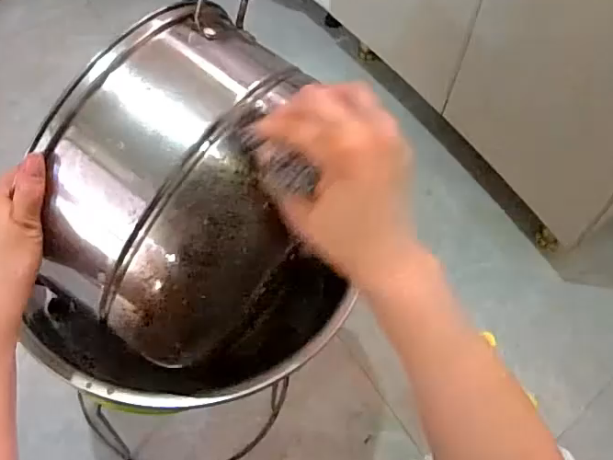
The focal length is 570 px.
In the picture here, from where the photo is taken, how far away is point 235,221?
38.5 centimetres

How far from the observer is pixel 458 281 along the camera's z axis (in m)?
1.044

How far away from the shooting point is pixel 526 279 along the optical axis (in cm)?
105.6

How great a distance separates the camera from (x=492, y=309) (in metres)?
1.009

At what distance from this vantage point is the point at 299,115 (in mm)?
354

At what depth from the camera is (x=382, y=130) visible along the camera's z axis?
0.349m

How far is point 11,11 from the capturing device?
138.9 cm
